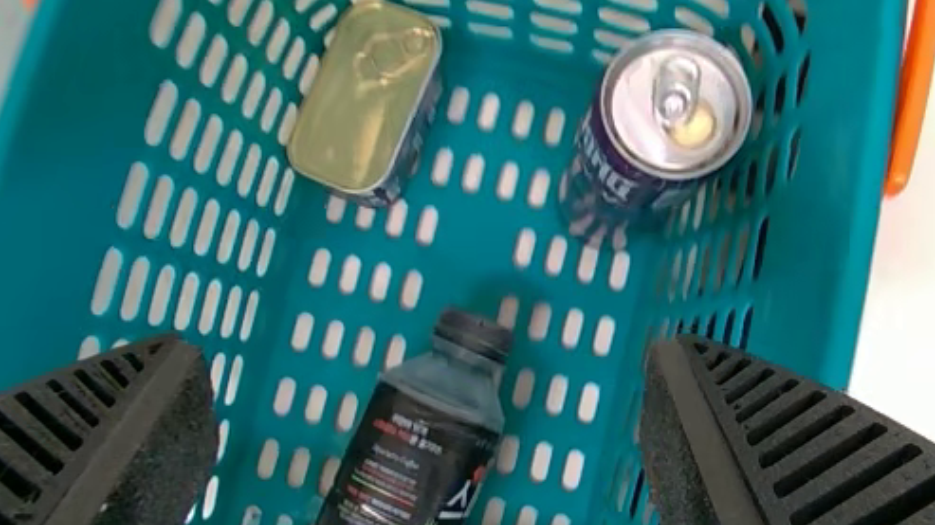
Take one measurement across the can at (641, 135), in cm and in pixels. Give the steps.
Actual size ≈ 5.0 cm
Endpoints: (588, 111), (713, 169)
Size in the image = √((713 - 588)² + (169 - 111)²) = 138 px
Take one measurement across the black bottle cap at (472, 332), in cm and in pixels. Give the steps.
Actual size ≈ 3.7 cm
Endpoints: (438, 318), (508, 347)
Size in the image = √((508 - 438)² + (347 - 318)²) = 76 px
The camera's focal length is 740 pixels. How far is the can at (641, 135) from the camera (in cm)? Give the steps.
Distance = focal length × actual size / size in the image = 740 × 5.0 / 138 = 26.8 cm
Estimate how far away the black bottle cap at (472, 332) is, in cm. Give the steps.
Distance = focal length × actual size / size in the image = 740 × 3.7 / 76 = 36.0 cm
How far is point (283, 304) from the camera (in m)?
0.412
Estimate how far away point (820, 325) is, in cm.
20.8
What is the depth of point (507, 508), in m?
0.397
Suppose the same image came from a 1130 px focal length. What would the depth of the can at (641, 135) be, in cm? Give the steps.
Distance = focal length × actual size / size in the image = 1130 × 5.0 / 138 = 40.9 cm
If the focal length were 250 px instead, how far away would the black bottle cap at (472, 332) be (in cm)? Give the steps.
Distance = focal length × actual size / size in the image = 250 × 3.7 / 76 = 12.2 cm
